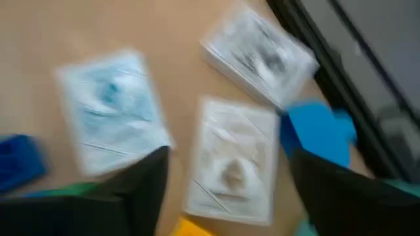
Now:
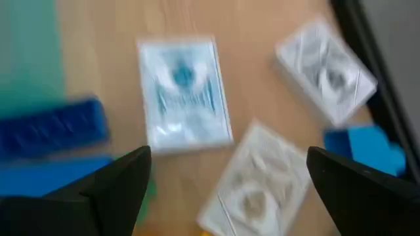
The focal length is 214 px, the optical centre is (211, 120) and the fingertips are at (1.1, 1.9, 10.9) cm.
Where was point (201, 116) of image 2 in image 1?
[138, 128]
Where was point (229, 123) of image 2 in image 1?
[169, 128]
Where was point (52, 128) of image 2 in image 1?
out of view
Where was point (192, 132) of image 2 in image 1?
[130, 146]
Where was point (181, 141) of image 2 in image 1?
[119, 158]
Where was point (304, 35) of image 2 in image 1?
[228, 21]
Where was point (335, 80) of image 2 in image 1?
[274, 64]
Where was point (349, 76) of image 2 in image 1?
[287, 57]
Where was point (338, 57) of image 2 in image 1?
[272, 39]
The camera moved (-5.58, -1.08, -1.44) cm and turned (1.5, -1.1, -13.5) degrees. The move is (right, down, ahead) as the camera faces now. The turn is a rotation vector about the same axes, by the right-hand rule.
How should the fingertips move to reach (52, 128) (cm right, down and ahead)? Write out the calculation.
In image 1: out of view, so can't triangulate
Depth ≈ 15.3 cm
Right of the camera = (x - centre x) · depth / focal length = (52 - 211) · 15.3 / 214 = -11.4 cm
Down from the camera = (y - centre y) · depth / focal length = (128 - 120) · 15.3 / 214 = 0.6 cm
Offset = (right, down, depth) - fingertips = (-11.4, 0.6, 15.3) - (1.1, 1.9, 10.9) = (-12.5, -1.3, 4.4) cm
Would the fingertips close on that exact spot? no
